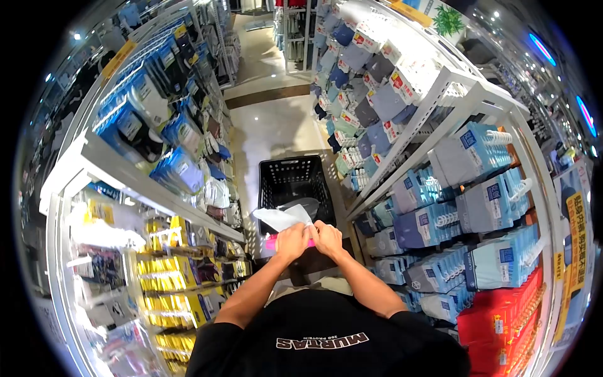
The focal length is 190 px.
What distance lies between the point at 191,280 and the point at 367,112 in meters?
0.947

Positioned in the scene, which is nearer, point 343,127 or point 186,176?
point 186,176

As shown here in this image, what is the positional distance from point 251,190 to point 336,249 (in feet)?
4.719

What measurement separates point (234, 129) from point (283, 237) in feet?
6.377

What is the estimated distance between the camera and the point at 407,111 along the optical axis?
1.676 ft

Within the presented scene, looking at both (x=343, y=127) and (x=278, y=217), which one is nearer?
(x=278, y=217)

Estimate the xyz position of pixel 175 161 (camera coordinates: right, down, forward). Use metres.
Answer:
(-0.471, -0.134, 0.521)

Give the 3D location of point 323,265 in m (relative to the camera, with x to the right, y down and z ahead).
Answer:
(0.083, 0.592, 1.698)

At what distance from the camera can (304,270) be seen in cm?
148.9

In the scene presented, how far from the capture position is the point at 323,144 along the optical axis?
6.074ft

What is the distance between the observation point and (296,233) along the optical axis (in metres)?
0.551

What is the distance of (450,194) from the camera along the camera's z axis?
594 millimetres

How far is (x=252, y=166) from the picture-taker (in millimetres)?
1839

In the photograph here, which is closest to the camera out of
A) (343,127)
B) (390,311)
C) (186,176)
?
(390,311)

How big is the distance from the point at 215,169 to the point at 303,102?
4.854 feet

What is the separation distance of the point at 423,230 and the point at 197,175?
0.855 metres

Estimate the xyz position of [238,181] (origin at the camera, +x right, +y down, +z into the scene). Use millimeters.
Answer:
(-734, -193, 1775)

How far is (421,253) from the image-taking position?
2.705 ft

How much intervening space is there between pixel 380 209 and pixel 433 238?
45.1 centimetres

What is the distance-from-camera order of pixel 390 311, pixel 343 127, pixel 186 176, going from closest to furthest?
pixel 390 311 < pixel 186 176 < pixel 343 127

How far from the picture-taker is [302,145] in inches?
75.58

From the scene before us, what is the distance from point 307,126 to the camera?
1.982 metres
